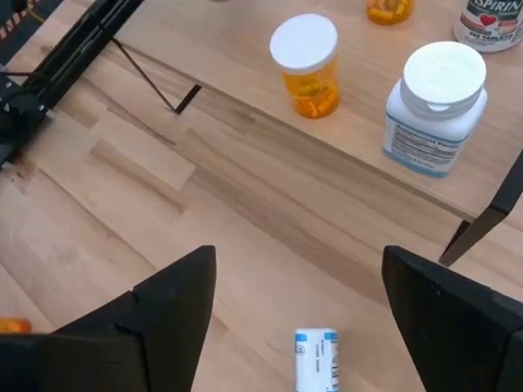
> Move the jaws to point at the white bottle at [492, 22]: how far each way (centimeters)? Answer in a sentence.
Move the gripper 14.3 centimetres right and 8.5 centimetres up.
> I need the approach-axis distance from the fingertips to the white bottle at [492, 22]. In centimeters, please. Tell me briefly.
17.3 centimetres.
